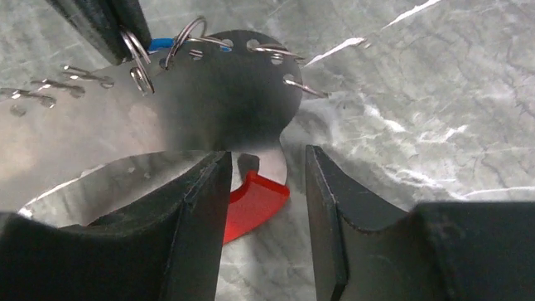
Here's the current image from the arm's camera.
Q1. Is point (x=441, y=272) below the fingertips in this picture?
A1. yes

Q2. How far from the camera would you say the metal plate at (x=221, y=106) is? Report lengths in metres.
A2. 0.140 metres

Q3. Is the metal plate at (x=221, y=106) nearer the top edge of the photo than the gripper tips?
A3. yes

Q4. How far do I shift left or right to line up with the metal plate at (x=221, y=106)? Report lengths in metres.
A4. 0.018 metres left

